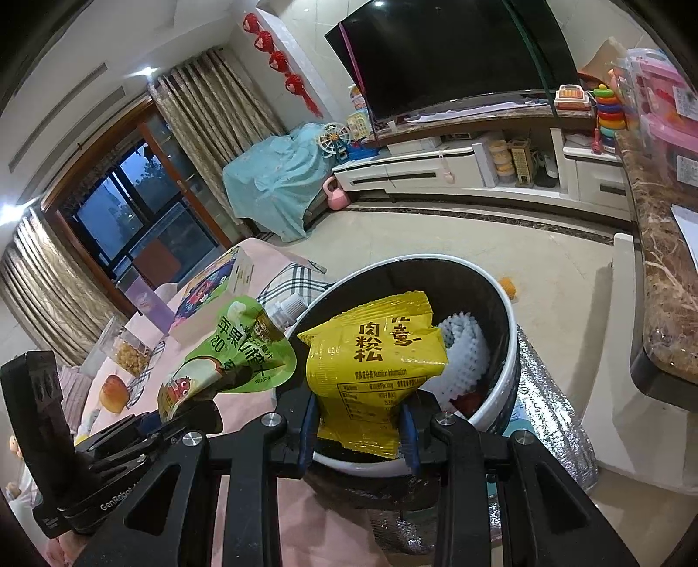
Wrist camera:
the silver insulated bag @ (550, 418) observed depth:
309 mm
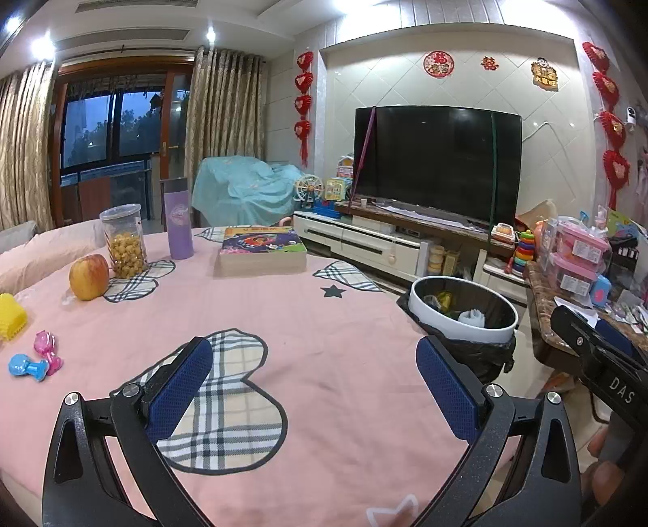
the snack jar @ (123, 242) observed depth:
420 mm
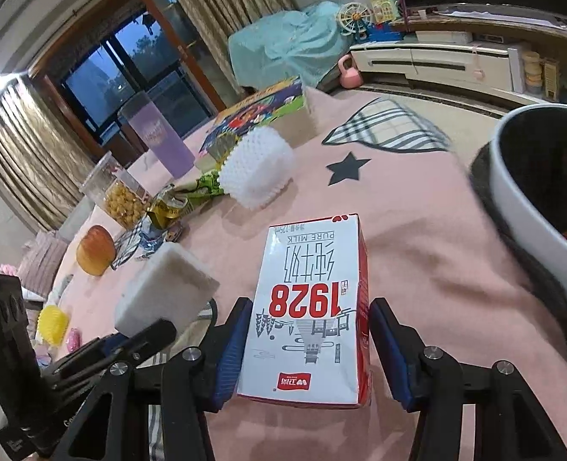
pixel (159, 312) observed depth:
158 mm
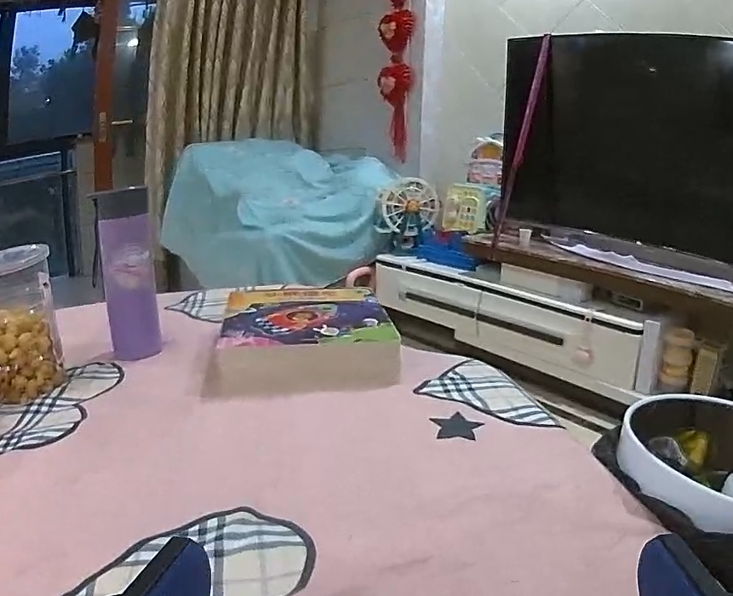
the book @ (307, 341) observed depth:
486 mm
